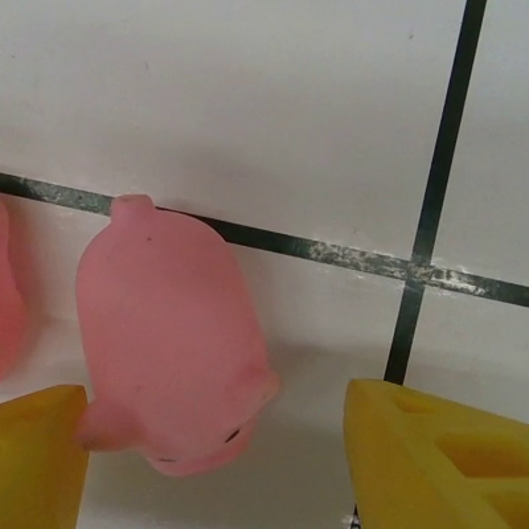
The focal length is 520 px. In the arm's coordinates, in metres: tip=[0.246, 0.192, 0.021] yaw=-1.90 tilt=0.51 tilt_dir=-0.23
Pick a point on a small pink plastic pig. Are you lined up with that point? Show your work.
Small pink plastic pig: pixel (184, 382)
Going straight down, the gripper lands at: (214, 409)
Offset right in the image ≈ -0.004 m
Offset up in the image ≈ 0.009 m
Image right, in the arm's axes = (cos(yaw), sin(yaw)) = (cos(-1.90), sin(-1.90)) = (-0.323, -0.946)
Image up, in the arm's axes = (-sin(yaw), cos(yaw)) = (0.946, -0.323)
Move = offset right * image right + offset up * image up = -0.004 * (-0.323, -0.946) + 0.009 * (0.946, -0.323) = (0.010, 0.001) m
Target = tip + move = (0.246, 0.192) + (0.010, 0.001) = (0.256, 0.193) m
Length of the move = sqrt(0.010^2 + 0.001^2) = 0.010 m
Lined up (within 0.02 m)? 0.010 < 0.02, so yes
